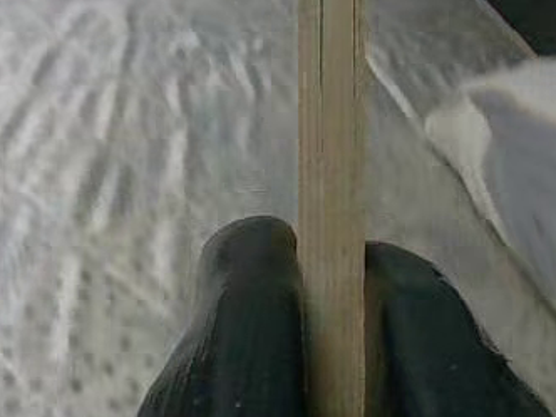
[request] What's the straight distance from the spot at pixel (442,297) over to the spot at pixel (51,359)?
[A] 27.5 inches
[B] 7.6 inches
[C] 14.5 inches
[D] 52.2 inches
[reply] C
[request] What's the straight distance from the spot at pixel (72,151) over to the spot at pixel (387,69)?
[A] 19.5 inches
[B] 35.5 inches
[reply] A
[request] What's the straight distance from the spot at pixel (325,74) over to the spot at pixel (247,71)?
[A] 13.4 inches
[B] 28.7 inches
[C] 61.4 inches
[reply] B
[request] In this picture, how far from the camera is the spot at pixel (72,151)?
[A] 42.0 inches
[B] 22.8 inches
[C] 77.6 inches
[D] 12.3 inches
[reply] B
[request] closest to cam between the spot at pixel (51,359) and the spot at pixel (387,69)?
[A] the spot at pixel (387,69)
[B] the spot at pixel (51,359)
[reply] B
[request] Compared with the spot at pixel (345,320), is the spot at pixel (247,71) farther from the camera?
[A] Yes
[B] No
[reply] A
[request] Tell me the distance between the camera and the spot at pixel (442,297).
[A] 0.9 inches
[B] 2.9 inches
[C] 1.6 inches
[reply] B
